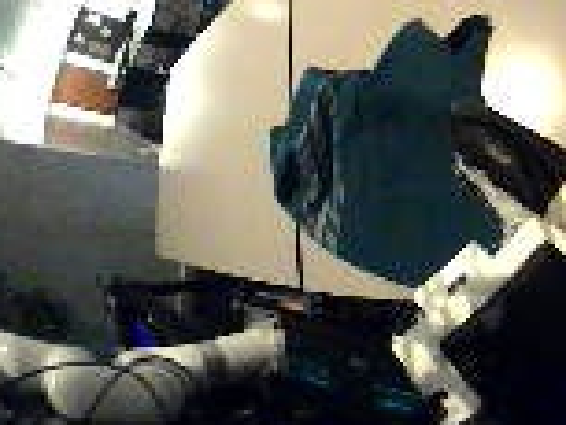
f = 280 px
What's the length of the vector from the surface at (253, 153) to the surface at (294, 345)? 41.9 centimeters.
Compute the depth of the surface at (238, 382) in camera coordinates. 56.6 centimeters.
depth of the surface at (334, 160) 38.2 centimeters.
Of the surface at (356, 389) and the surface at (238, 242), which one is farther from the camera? The surface at (238, 242).
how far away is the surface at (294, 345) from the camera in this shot 58.3 centimeters.
